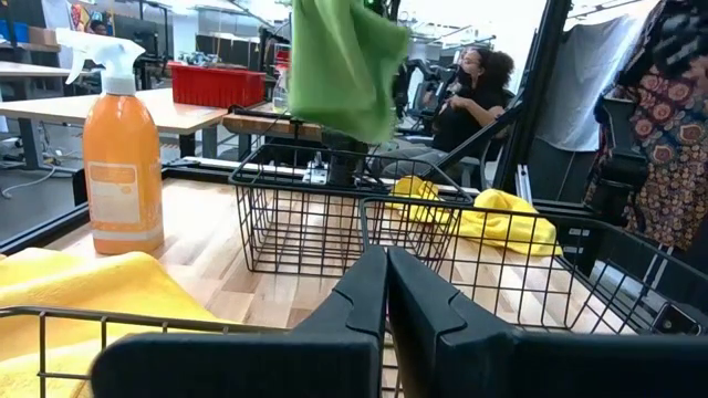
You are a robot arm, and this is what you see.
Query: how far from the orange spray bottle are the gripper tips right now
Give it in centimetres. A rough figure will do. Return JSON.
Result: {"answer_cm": 42}
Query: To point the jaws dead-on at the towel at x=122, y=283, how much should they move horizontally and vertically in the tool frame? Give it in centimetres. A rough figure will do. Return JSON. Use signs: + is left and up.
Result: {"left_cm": 24, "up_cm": -13}
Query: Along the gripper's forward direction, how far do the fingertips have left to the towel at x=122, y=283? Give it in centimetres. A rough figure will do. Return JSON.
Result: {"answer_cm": 20}
